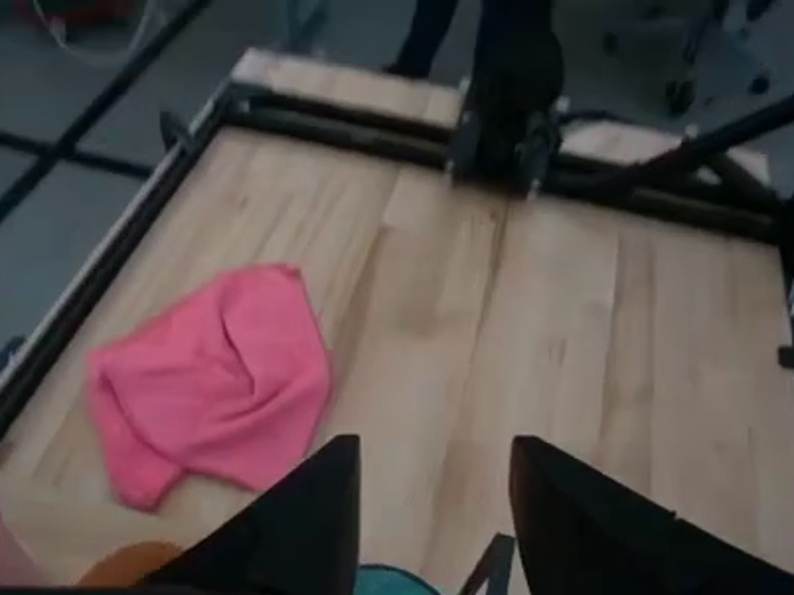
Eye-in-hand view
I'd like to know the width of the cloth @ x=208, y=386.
Something like 22.0cm.

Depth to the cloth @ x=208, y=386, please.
I'd say 59.2cm.

